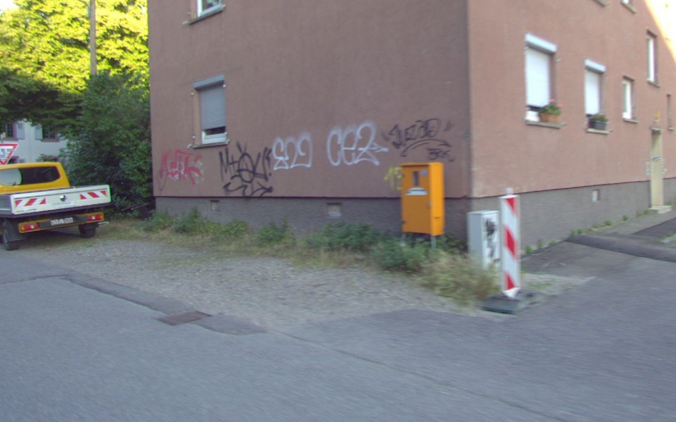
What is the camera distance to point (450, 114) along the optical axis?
7014 millimetres

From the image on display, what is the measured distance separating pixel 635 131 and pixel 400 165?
8169 millimetres

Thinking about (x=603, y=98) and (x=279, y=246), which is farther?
(x=603, y=98)

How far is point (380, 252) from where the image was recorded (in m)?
7.66

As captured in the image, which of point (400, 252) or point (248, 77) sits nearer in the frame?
point (400, 252)

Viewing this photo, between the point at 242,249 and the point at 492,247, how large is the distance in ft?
16.3

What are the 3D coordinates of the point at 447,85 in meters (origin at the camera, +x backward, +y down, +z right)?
(-6.98, -1.70, 1.53)

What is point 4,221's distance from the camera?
39.0 feet

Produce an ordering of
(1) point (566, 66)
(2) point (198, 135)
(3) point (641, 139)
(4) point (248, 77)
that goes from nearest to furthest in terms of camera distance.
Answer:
(1) point (566, 66)
(4) point (248, 77)
(2) point (198, 135)
(3) point (641, 139)

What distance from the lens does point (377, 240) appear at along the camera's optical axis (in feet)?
26.5

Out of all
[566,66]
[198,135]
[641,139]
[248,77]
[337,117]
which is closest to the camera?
[337,117]

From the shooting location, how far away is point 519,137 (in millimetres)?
7754

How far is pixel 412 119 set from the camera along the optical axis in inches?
293

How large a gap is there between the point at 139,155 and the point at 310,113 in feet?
21.4

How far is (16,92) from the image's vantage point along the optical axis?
31.0 m

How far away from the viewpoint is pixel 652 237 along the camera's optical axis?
9.43 metres

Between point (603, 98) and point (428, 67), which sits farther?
point (603, 98)

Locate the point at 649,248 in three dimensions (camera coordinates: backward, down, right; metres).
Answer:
(-8.04, 0.60, 5.04)

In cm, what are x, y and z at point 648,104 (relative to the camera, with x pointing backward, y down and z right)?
(-1333, -280, 846)

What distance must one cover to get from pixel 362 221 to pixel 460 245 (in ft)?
6.10

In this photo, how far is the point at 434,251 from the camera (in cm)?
670

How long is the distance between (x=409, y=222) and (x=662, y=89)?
1195cm

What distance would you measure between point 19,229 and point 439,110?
960cm
